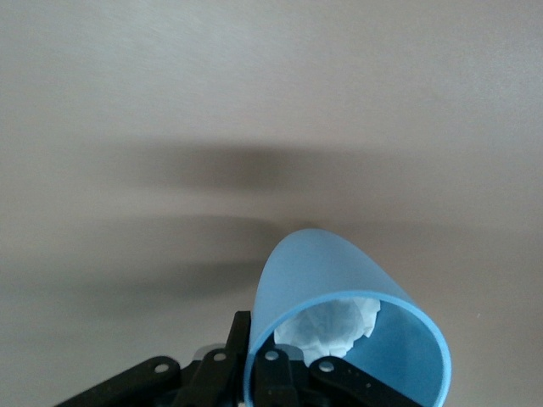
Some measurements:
* **camera range to the point at (x=196, y=64) (inches):** 7.8
* **depth reading for the point at (x=68, y=279) (inches):** 9.1
* **depth at the point at (x=421, y=286) (inches):** 10.8
